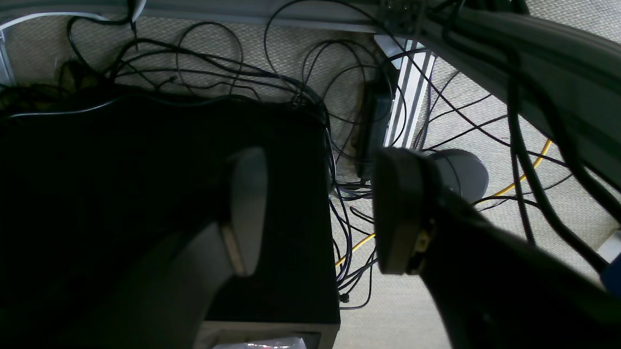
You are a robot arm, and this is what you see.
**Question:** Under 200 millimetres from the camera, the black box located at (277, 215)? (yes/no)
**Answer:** no

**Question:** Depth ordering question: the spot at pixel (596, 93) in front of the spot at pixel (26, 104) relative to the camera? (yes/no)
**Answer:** yes

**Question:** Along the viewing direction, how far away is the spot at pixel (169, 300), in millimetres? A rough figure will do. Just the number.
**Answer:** 66

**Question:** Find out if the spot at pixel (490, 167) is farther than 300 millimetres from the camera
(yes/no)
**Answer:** yes

